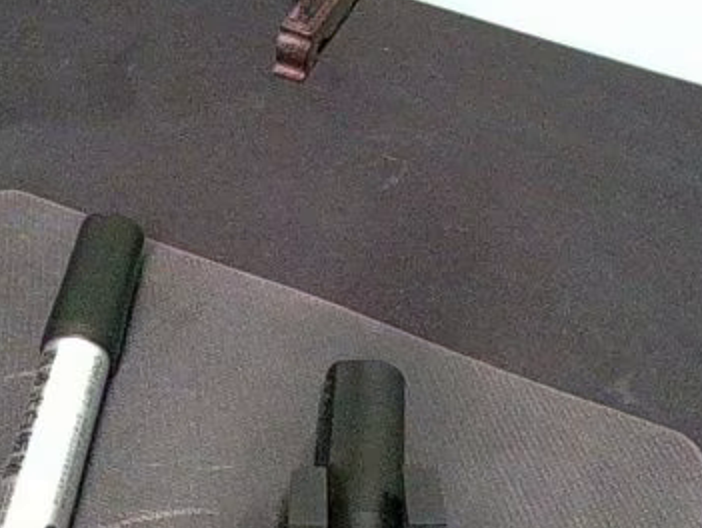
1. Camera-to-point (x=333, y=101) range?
0.314 m
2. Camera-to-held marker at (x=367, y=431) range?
0.160 m
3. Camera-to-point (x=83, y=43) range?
0.315 m
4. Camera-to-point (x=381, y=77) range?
0.331 m
